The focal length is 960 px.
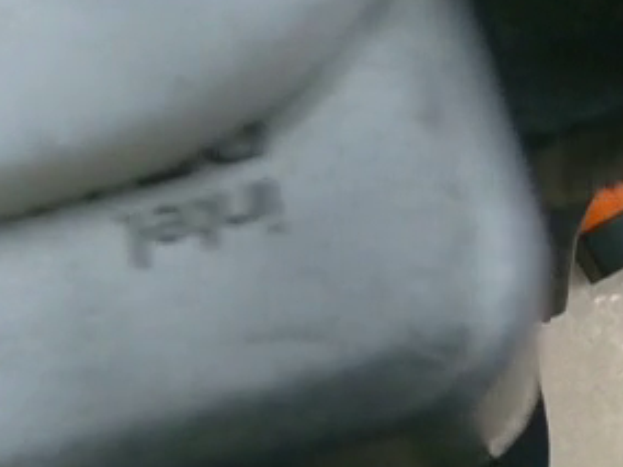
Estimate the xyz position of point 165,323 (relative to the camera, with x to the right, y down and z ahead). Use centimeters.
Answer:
(-0.5, 0.3, 3.5)

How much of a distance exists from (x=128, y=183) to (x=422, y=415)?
14mm

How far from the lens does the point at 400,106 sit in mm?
35

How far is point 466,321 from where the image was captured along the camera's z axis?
34mm

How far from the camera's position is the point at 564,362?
30.0cm

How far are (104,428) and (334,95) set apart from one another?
0.014m

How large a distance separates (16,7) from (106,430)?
0.015 m

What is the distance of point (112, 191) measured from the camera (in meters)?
0.036

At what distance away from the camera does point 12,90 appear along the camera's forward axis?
36 mm

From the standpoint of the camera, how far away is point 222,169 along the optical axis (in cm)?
3.6

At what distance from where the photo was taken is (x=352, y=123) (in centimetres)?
3.5

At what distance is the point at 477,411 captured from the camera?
0.036m

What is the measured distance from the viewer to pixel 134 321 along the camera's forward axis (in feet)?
0.115

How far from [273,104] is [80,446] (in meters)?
0.014

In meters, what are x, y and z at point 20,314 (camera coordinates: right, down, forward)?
(-0.010, 0.003, 0.036)

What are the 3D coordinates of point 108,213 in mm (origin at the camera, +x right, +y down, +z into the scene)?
(-7, -1, 36)
